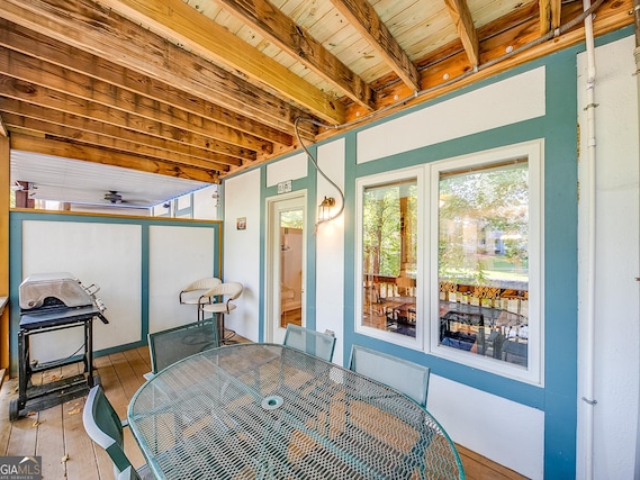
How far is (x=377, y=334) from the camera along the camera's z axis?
2.52m

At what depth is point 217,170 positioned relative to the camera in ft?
15.6

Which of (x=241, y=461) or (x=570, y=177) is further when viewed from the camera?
(x=570, y=177)

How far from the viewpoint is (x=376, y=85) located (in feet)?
8.19

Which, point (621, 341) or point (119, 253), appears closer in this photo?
point (621, 341)

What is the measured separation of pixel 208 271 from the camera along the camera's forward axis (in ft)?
15.1

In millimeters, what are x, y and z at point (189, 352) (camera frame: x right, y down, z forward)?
(-1031, 893, 2168)

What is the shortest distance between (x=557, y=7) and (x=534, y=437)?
2572mm

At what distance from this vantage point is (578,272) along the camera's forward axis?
60.8 inches

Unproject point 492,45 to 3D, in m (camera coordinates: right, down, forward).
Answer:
(1.22, -1.38, 1.85)

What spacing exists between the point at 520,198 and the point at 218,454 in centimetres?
225

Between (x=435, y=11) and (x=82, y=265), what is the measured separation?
460 centimetres

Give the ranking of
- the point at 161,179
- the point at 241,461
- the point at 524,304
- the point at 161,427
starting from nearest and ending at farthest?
the point at 241,461 → the point at 161,427 → the point at 524,304 → the point at 161,179

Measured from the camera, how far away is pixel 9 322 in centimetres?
308

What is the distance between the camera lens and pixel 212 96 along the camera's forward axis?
7.45ft

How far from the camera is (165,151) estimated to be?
3.81m

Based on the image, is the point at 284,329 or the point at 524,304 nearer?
the point at 524,304

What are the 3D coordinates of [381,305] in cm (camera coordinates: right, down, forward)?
(61, 64, 259)

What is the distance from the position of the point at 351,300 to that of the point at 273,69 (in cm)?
217

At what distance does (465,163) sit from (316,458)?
2.06 meters

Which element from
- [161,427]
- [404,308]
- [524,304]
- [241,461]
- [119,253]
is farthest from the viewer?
[119,253]

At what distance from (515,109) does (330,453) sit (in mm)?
2280

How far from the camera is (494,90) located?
1865mm
